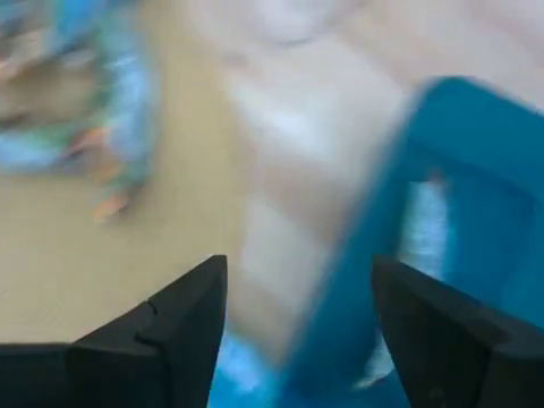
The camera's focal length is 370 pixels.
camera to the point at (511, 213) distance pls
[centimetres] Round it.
23 centimeters
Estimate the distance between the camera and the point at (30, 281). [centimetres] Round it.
23 centimeters
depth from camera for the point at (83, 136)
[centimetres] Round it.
21 centimeters
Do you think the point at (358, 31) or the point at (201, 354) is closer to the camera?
the point at (201, 354)
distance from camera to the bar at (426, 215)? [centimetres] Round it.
22 centimeters
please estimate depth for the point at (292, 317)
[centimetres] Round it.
23 centimeters
